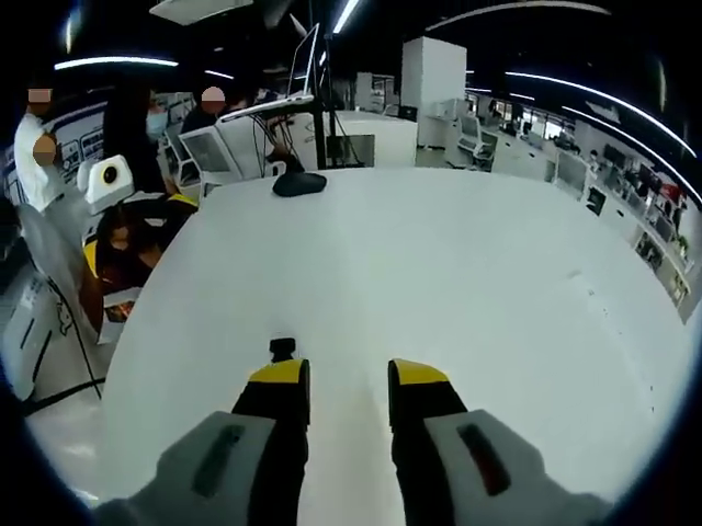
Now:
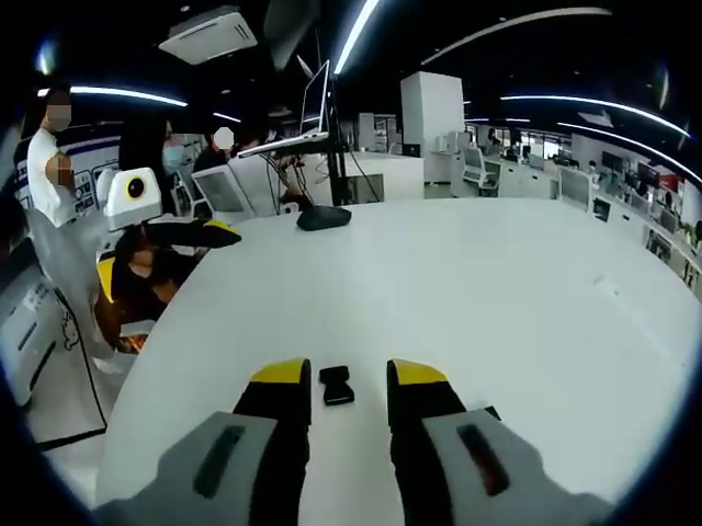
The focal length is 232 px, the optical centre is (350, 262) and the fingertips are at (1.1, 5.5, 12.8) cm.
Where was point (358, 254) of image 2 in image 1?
[337, 228]
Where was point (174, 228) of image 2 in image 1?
[146, 204]
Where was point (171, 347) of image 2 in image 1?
[155, 327]
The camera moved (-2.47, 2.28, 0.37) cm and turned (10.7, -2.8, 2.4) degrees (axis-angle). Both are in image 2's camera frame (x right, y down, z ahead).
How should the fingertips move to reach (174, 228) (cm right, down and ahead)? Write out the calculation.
Same point in image 1: (146, 204)
Lens distortion: too large to triangulate
Depth ≈ 21.5 cm
Right of the camera ≈ -20.9 cm
Down from the camera ≈ -4.0 cm
Offset = (right, down, depth) - fingertips = (-20.9, -4.0, 21.5) - (1.1, 5.5, 12.8) = (-22.0, -9.5, 8.7) cm
Between the fingers? no
